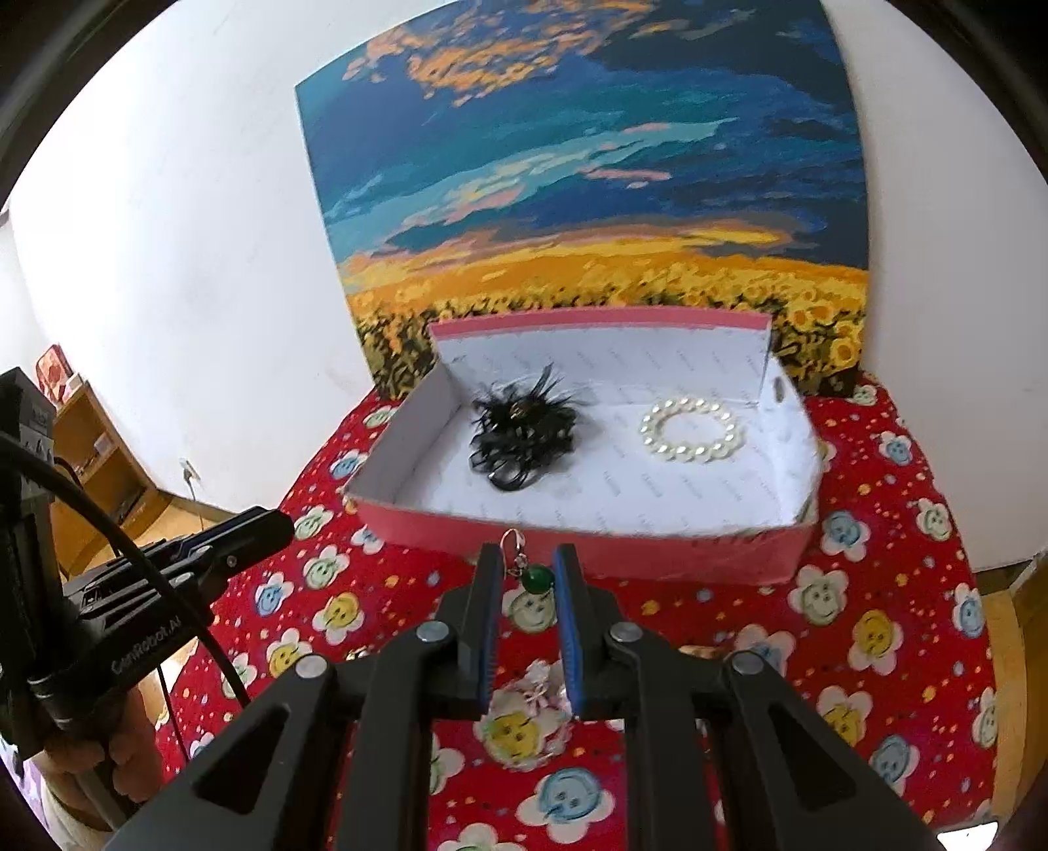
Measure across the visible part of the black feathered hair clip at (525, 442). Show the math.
True size ~ 6.8 cm
Edges: (502, 391), (540, 474)
Size in the image = sqrt((540 - 502)**2 + (474 - 391)**2) = 91 px
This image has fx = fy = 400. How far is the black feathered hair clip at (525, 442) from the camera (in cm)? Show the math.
Depth = focal length * true size / size in the image = 400 * 6.8 / 91 = 29.9 cm
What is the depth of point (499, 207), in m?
0.280
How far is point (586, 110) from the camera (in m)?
0.213
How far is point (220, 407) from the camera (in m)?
0.689
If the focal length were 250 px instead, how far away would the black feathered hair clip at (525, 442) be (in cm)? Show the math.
Depth = focal length * true size / size in the image = 250 * 6.8 / 91 = 18.7 cm
